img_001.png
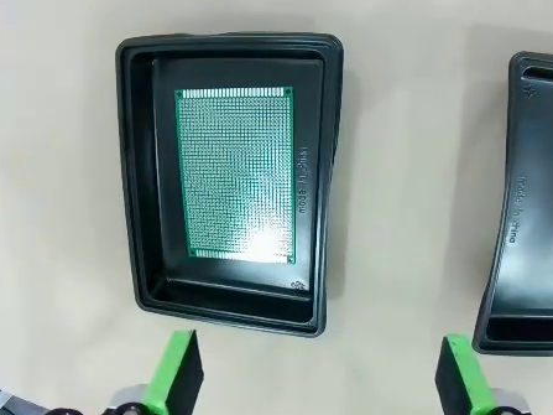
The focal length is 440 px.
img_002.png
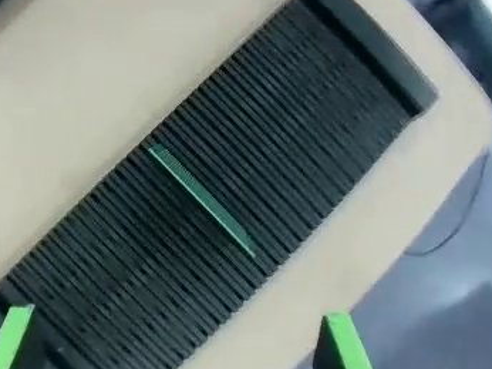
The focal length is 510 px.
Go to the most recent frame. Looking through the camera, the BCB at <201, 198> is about 46.9 cm away.
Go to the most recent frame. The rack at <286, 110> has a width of 17.4 cm.
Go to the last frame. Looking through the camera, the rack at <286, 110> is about 48.3 cm away.
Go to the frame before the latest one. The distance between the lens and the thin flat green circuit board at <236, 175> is 29.2 cm.
